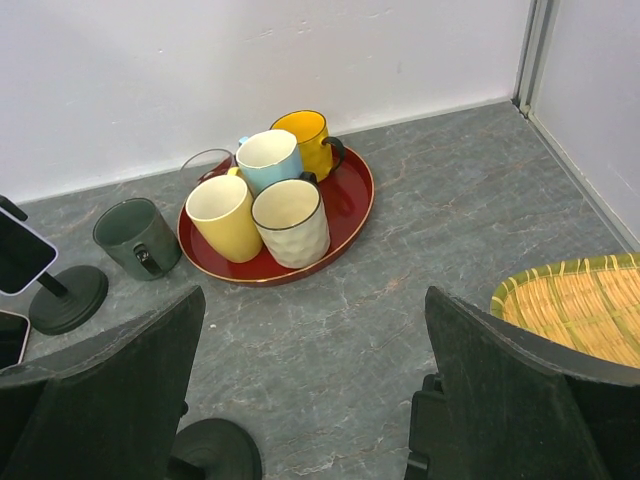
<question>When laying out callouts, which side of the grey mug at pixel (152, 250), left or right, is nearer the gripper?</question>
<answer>Right</answer>
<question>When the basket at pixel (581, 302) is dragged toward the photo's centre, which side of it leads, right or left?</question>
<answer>Left</answer>
